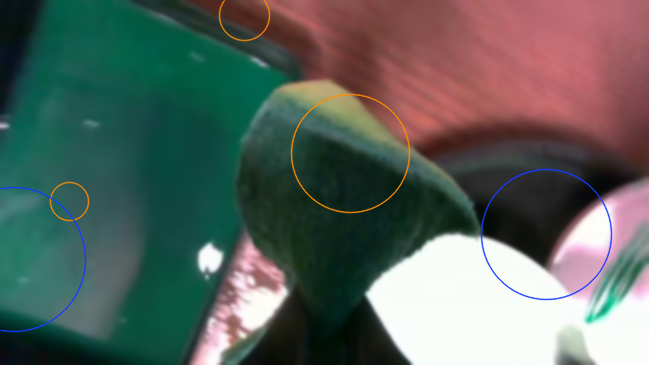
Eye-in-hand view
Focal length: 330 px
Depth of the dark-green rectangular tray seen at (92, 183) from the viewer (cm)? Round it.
approx. 23 centimetres
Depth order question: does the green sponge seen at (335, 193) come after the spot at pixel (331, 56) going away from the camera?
no
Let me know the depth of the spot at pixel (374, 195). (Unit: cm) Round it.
approx. 8 centimetres
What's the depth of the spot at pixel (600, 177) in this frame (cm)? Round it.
approx. 26 centimetres
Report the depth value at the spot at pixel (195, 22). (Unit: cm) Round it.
approx. 22 centimetres
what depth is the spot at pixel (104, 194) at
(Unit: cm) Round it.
approx. 23 centimetres
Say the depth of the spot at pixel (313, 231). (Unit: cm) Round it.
approx. 8 centimetres
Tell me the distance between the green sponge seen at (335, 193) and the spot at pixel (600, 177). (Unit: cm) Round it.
approx. 28 centimetres
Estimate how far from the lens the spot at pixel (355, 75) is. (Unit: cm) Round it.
approx. 24 centimetres
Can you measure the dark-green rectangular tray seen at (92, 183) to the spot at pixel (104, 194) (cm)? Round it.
approx. 1 centimetre
